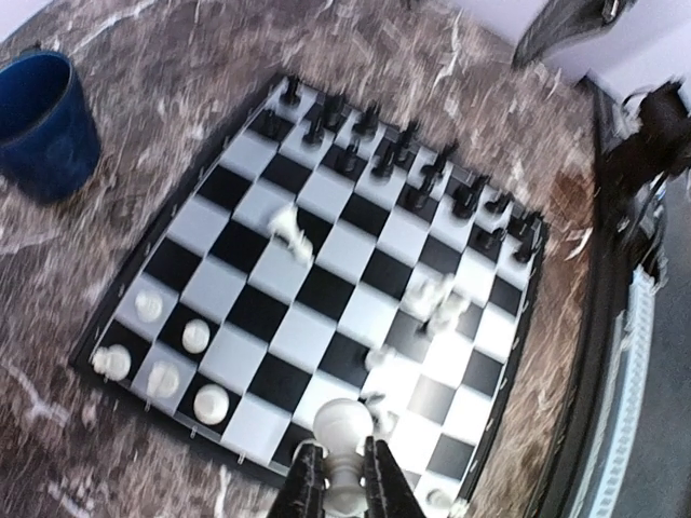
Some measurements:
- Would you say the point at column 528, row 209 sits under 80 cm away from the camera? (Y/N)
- Y
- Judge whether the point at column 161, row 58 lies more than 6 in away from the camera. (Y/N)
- Y
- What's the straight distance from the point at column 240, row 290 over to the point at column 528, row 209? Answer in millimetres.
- That's roughly 271 mm.
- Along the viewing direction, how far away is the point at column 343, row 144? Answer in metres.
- 0.276 m or so.
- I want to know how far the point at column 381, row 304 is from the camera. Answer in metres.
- Looks like 0.241 m.
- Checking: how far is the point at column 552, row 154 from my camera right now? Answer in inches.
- The depth is 14.2 in.
